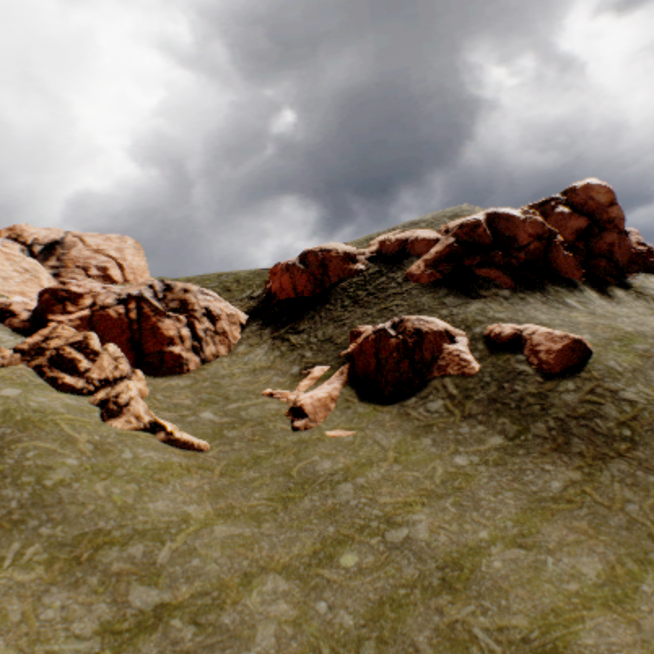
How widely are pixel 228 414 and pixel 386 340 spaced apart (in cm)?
885

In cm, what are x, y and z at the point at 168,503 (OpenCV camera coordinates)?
(-541, 608, 1898)

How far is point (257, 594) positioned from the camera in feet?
50.5

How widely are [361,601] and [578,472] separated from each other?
31.0 ft

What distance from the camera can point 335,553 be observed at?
55.1 ft

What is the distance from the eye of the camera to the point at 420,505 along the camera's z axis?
61.0 feet

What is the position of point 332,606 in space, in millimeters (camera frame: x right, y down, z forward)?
(230, 7686, 14927)

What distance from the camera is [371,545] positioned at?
16.9 m

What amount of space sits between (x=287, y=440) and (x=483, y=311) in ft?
43.6

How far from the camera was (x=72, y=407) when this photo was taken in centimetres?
2330

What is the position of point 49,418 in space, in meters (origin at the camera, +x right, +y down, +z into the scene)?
(-10.74, 3.54, 21.54)

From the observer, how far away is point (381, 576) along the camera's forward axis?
15.7 meters

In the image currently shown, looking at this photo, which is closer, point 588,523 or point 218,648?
point 218,648

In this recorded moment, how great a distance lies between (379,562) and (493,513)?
14.4 feet

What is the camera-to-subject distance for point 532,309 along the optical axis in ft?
95.3

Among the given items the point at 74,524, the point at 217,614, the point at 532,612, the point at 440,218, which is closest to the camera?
the point at 532,612

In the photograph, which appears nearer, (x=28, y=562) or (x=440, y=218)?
(x=28, y=562)

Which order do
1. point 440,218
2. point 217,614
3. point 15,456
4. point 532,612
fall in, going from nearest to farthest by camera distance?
1. point 532,612
2. point 217,614
3. point 15,456
4. point 440,218

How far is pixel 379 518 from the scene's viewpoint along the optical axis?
18.1m

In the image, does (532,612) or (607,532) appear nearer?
(532,612)

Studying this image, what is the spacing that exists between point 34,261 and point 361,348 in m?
44.6

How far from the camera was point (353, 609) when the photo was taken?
1475 centimetres

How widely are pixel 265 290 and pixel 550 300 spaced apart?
22798mm
